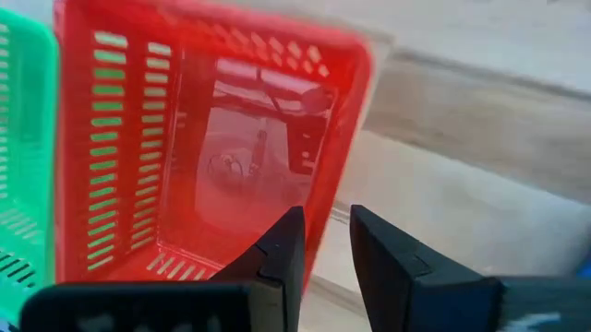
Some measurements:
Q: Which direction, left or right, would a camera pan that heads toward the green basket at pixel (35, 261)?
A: left
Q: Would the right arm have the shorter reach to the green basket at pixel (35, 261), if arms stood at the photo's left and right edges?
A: no
